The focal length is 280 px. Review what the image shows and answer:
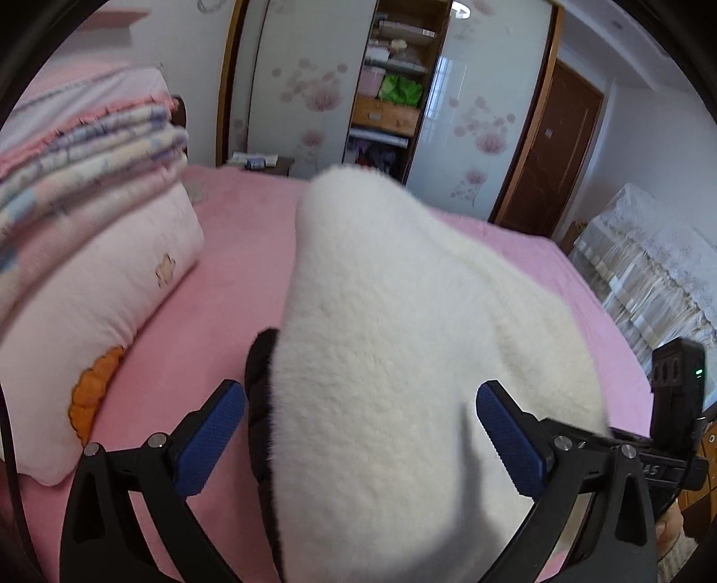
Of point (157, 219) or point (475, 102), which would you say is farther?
point (475, 102)

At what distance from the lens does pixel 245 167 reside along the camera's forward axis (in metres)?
1.333

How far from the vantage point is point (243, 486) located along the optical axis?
307 millimetres

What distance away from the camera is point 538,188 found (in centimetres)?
213.6

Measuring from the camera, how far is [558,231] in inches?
91.96

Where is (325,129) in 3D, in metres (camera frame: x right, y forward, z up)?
(-0.204, 1.497, 1.115)

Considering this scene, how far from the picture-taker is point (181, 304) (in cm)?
52.8

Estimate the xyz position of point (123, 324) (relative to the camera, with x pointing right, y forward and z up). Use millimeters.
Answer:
(-362, 313, -30)

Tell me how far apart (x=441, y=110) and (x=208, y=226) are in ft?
4.933

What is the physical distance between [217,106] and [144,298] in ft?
5.612

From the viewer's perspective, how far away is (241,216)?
2.826 ft

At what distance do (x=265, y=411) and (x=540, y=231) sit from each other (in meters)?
3.145

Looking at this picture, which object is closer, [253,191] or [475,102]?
[253,191]

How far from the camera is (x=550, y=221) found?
92.81 inches

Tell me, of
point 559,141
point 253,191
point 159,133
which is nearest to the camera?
point 159,133

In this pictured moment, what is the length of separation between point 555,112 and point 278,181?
99.93 inches

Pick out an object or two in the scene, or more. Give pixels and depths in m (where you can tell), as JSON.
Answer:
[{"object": "bed", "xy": [242, 268], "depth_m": 0.656}, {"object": "pillow", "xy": [103, 323]}, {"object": "wardrobe doors", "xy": [474, 112], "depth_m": 1.324}, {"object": "white garment", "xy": [395, 358]}]

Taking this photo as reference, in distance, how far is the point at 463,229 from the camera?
1.090m
